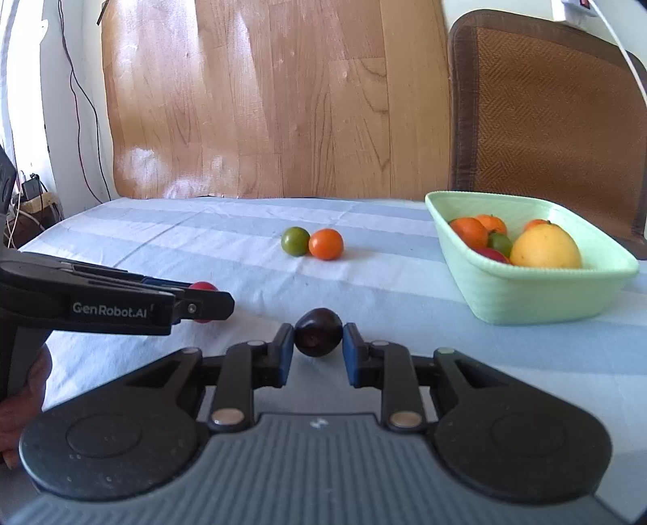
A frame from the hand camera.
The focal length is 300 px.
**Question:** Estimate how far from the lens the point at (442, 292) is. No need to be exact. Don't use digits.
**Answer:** Twenty-two centimetres

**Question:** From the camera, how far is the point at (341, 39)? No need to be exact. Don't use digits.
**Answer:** Thirty-six centimetres

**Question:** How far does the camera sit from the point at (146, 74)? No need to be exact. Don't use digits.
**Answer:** Forty-nine centimetres

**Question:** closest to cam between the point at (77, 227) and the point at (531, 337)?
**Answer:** The point at (531, 337)

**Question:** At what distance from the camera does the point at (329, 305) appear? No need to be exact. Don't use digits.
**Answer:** Twenty-two centimetres

